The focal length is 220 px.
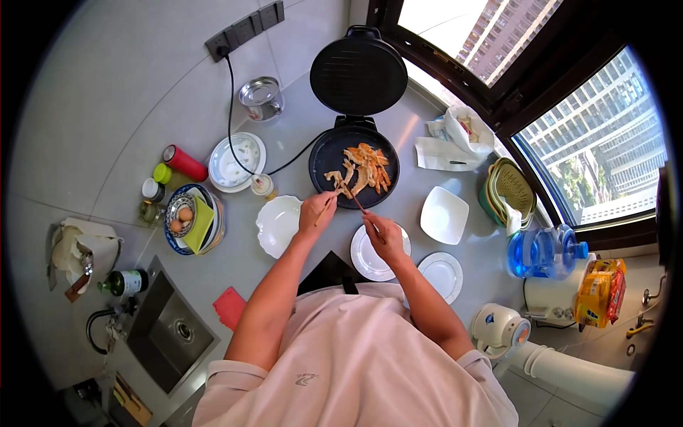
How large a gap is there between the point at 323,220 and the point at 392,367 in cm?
35.4

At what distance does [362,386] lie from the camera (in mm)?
204

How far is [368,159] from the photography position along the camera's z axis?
670mm

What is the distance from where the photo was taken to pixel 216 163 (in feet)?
2.15

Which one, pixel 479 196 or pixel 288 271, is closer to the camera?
pixel 288 271

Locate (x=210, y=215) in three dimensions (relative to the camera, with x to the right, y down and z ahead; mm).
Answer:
(-372, 0, 549)

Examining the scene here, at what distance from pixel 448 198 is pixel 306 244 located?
462 millimetres

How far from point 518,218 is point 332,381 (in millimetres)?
693

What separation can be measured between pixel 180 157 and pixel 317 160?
1.449 ft

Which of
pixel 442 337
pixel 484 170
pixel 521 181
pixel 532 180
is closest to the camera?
pixel 442 337

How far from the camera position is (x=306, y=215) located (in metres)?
0.51

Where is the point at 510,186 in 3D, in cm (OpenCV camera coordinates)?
(66.2, -11.3, 65.5)

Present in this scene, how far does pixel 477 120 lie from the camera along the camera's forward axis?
2.020 ft

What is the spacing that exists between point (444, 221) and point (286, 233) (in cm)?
49.3

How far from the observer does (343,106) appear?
2.066ft

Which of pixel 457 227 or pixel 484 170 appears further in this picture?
pixel 484 170

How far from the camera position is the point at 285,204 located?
2.141 ft

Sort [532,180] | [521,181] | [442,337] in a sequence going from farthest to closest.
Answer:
[521,181] → [532,180] → [442,337]

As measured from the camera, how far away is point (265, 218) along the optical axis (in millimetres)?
635

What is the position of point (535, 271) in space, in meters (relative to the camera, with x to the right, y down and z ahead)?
(0.757, 0.218, 0.569)

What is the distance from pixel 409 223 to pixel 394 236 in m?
0.21

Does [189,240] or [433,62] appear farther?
[433,62]

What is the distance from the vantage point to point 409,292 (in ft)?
1.53
